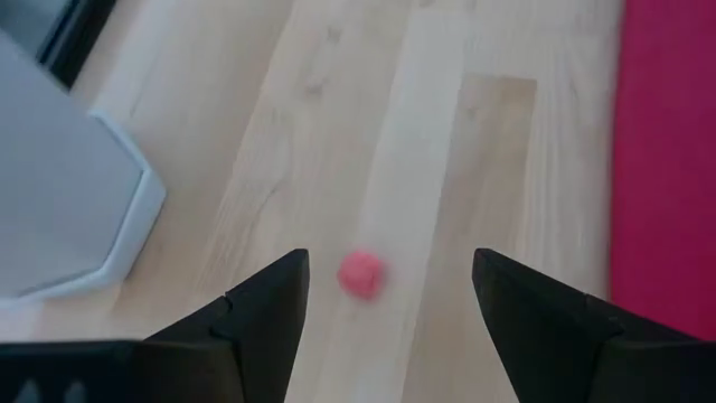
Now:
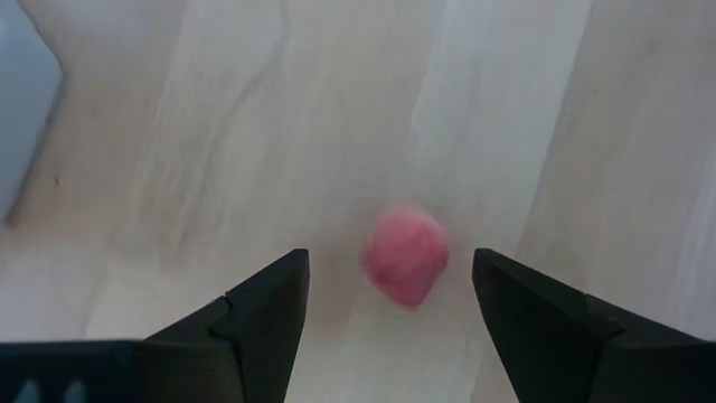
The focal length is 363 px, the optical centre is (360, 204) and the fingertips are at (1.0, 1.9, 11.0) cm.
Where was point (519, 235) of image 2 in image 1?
[424, 268]
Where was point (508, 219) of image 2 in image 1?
[415, 258]
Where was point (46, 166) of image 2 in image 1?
[153, 244]
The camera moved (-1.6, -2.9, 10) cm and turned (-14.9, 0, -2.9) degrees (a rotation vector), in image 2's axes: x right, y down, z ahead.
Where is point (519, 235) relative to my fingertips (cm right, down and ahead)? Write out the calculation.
Match in image 1: (424, 268)
Lens distortion: small
Corrected for the turn = (424, 268) rotated by (14.9, 0, 2.9) degrees = (422, 176)
Shift in x = 422 - 519 = -97 px
Pixels from centre = 422 - 360 = 62 px
Depth = (focal length * move right - pixels from centre * move ahead) / shift = (363 * (-1.6) - 62 * 10) / (-97) = (-580.8 - 620) / (-97) = -1200.8 / (-97) = 12.4 cm
Right of the camera = (x - centre x) * depth / focal length = (519 - 360) * 12.4 / 363 = 5.4 cm
Down from the camera = (y - centre y) * depth / focal length = (235 - 204) * 12.4 / 363 = 1.1 cm
From the fingertips = (right, down, depth) - fingertips = (5.4, 1.1, 12.4) - (1.0, 1.9, 11.0) = (4.4, -0.8, 1.4) cm
Would closing now pinch that exact spot? no
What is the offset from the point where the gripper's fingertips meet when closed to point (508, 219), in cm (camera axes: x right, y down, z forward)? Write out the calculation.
Match in image 1: (415, 258)
Lens distortion: small
Corrected for the turn = (415, 258) rotated by (14.9, 0, 2.9) degrees = (414, 166)
Shift in x = 414 - 508 = -94 px
Pixels from centre = 414 - 360 = 54 px
Depth = (focal length * move right - pixels from centre * move ahead) / shift = (363 * (-1.6) - 54 * 10) / (-94) = (-580.8 - 540) / (-94) = -1120.8 / (-94) = 11.9 cm
Right of the camera = (x - centre x) * depth / focal length = (508 - 360) * 11.9 / 363 = 4.9 cm
Down from the camera = (y - centre y) * depth / focal length = (219 - 204) * 11.9 / 363 = 0.5 cm
From the fingertips = (right, down, depth) - fingertips = (4.9, 0.5, 11.9) - (1.0, 1.9, 11.0) = (3.9, -1.4, 0.9) cm
Would closing now pinch that exact spot? maybe
